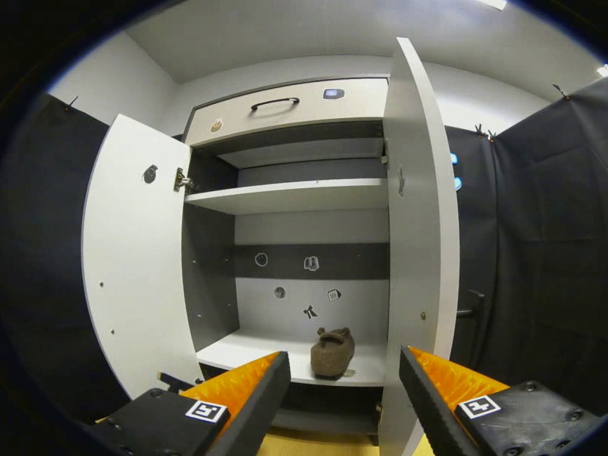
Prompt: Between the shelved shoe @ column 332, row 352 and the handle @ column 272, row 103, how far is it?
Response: roughly 25.1 in

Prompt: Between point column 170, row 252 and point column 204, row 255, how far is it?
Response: roughly 5.5 in

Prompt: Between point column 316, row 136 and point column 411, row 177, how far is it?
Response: roughly 14.4 in

